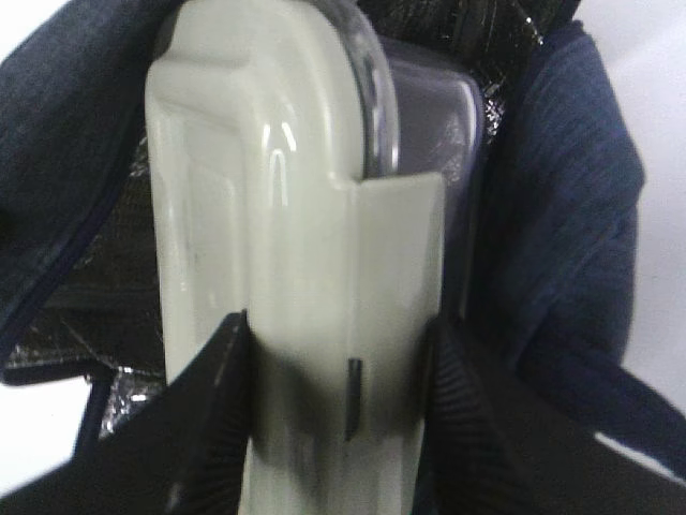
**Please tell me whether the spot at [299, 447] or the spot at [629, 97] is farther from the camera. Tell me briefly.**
the spot at [629, 97]

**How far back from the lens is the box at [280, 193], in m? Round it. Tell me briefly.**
It's 0.09 m away.

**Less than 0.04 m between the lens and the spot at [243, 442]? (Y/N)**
N

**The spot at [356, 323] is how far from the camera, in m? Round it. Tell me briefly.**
The spot at [356, 323] sits about 0.09 m away.

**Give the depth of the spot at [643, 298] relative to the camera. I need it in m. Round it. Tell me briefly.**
0.27 m or so.

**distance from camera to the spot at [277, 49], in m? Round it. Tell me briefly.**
It's 0.09 m away.

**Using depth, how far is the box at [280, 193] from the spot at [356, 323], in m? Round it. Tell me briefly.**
Best guess: 0.03 m.

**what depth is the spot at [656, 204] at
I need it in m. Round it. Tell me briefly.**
About 0.28 m.

